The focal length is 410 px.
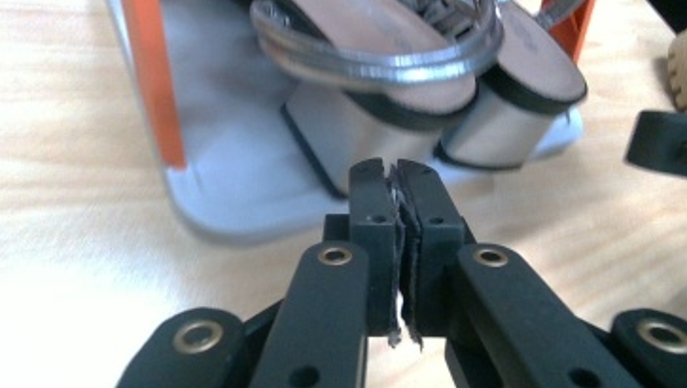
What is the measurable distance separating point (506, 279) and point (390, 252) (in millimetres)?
21

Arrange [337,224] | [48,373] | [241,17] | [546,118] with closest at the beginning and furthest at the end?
[337,224] < [48,373] < [546,118] < [241,17]

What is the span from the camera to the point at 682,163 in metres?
0.16

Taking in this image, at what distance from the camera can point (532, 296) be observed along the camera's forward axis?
0.06 m

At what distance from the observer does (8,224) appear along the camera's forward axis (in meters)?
0.13

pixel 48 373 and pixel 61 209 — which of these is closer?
pixel 48 373

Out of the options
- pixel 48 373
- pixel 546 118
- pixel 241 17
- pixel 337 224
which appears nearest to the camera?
pixel 337 224

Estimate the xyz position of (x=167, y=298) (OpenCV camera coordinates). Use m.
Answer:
(-0.057, 0.034, 0.136)

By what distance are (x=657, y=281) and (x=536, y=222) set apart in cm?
8.4

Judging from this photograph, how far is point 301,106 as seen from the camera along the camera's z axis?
0.16 meters

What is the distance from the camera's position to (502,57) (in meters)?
0.15

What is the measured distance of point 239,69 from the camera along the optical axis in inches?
7.13

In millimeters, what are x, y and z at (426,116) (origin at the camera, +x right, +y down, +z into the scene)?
(27, -25, 129)

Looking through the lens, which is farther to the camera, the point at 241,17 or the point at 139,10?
the point at 241,17

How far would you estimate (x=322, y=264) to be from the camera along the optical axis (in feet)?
0.23

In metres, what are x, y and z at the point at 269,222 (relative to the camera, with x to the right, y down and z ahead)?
(-0.027, 0.010, 0.150)

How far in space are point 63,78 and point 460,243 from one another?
0.16m

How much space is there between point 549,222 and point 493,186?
0.123 ft

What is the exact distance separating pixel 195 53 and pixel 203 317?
14.4 centimetres

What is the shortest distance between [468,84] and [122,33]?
0.13m

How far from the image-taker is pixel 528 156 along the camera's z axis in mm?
194

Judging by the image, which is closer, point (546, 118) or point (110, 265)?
point (110, 265)

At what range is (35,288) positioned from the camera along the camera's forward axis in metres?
0.13
